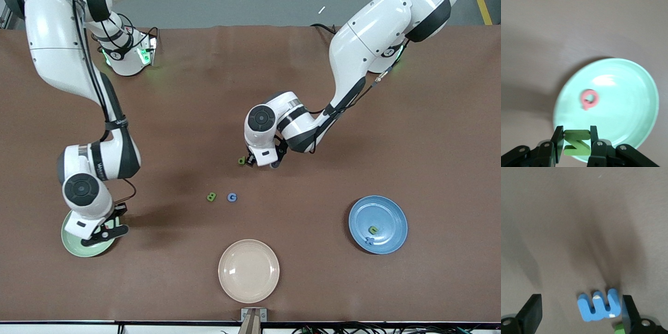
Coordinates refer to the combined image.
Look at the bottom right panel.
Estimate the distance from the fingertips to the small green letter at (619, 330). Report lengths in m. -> Something like 0.042 meters.
